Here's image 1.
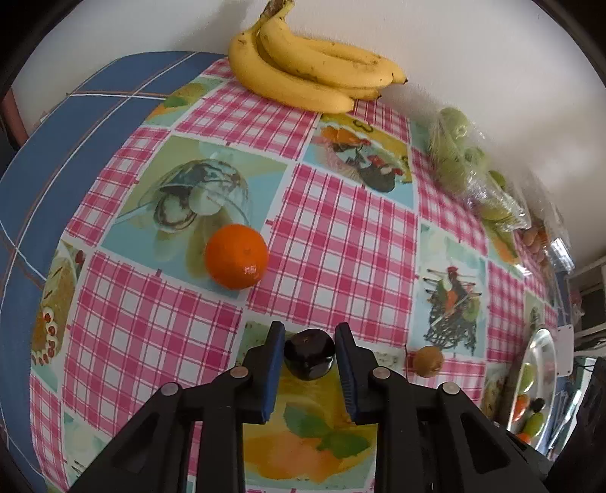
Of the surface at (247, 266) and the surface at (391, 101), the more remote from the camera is the surface at (391, 101).
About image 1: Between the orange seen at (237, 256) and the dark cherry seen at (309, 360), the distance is 6.7 cm.
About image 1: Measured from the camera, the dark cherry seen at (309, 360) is 11.7 cm away.
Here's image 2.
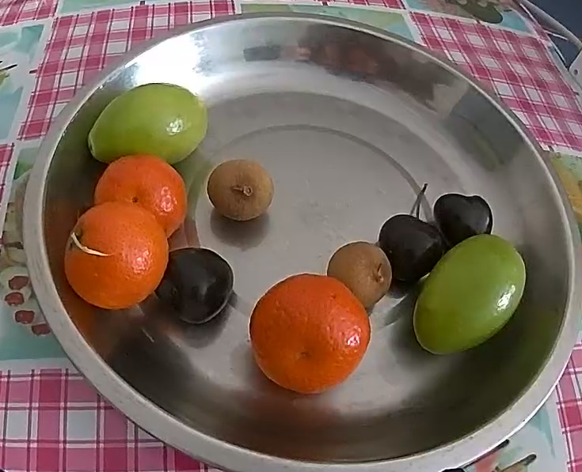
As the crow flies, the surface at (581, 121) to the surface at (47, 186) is 34.4 cm.
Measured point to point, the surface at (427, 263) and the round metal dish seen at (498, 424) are 7.4 cm apart.
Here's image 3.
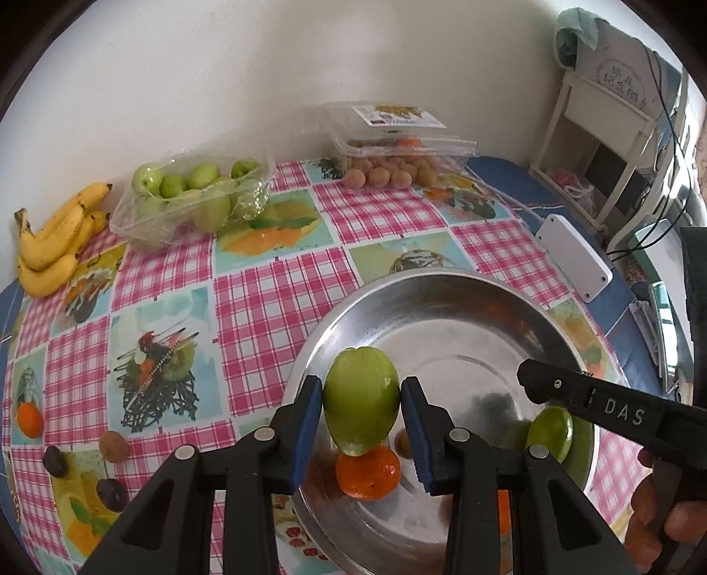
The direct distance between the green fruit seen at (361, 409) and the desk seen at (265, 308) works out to 13.3 cm.
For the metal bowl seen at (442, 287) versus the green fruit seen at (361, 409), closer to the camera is the green fruit.
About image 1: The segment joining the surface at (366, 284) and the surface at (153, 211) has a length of 17.0 cm.
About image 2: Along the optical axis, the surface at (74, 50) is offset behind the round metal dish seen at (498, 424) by 12.9 cm.
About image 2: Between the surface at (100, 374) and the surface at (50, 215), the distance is 7.2 cm.
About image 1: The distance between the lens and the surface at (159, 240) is 13.8 cm.
